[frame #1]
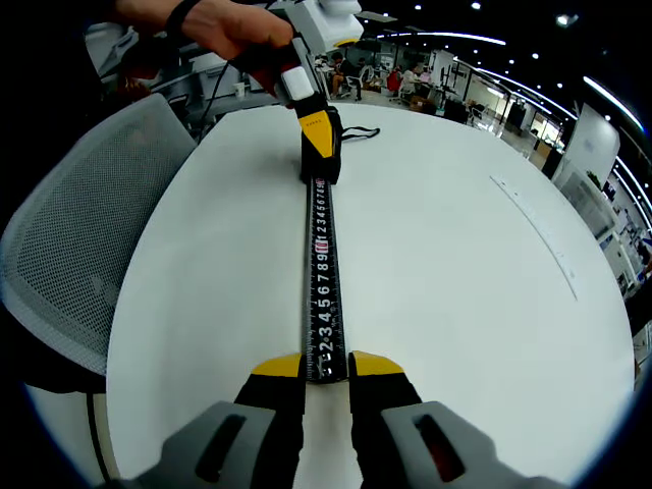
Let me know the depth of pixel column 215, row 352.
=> 12.3cm
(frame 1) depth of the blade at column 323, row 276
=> 15.2cm
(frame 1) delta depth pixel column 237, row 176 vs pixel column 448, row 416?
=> 20.9cm
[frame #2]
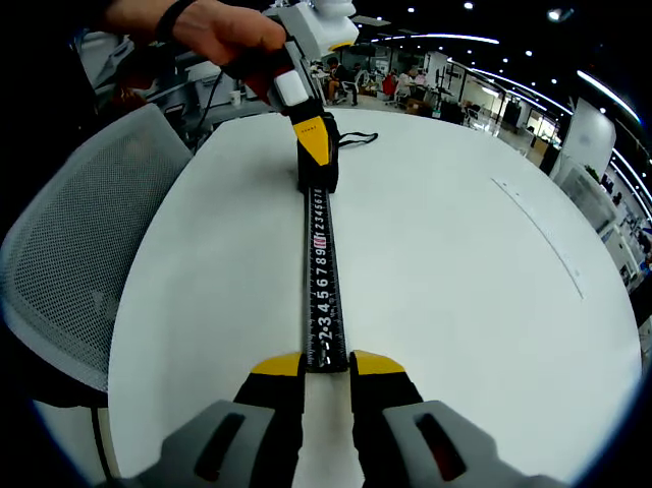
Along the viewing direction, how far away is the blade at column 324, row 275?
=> 15.3cm
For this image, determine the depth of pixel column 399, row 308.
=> 15.1cm
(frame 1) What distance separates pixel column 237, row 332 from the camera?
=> 13.4cm
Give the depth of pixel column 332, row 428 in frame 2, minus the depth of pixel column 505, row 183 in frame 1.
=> -23.2cm
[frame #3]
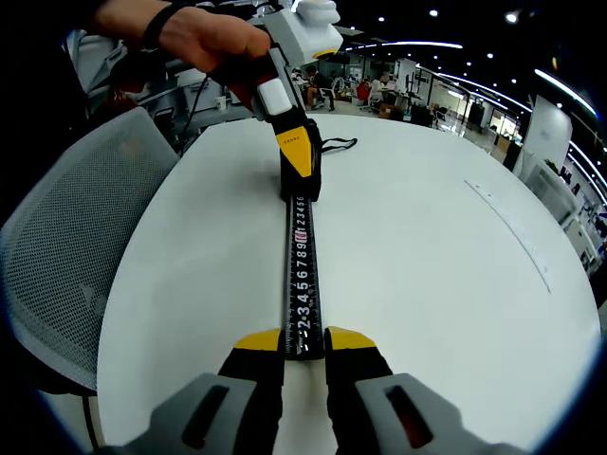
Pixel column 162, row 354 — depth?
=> 10.1cm
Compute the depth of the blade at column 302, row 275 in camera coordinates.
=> 14.4cm
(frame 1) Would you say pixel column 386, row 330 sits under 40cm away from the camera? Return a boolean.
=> True
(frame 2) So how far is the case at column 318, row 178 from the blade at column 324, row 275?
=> 12.3cm
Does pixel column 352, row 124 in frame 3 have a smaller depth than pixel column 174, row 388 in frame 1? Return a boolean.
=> False
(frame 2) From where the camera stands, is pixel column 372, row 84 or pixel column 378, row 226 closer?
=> Pixel column 378, row 226
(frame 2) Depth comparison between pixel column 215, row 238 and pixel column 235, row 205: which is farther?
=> Pixel column 235, row 205
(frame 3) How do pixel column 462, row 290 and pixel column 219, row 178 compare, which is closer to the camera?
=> Pixel column 462, row 290
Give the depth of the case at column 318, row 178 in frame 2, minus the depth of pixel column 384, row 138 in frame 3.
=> -20.7cm
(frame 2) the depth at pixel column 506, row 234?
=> 21.5cm
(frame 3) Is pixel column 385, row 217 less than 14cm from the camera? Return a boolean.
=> False
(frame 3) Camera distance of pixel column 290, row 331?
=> 11.1cm
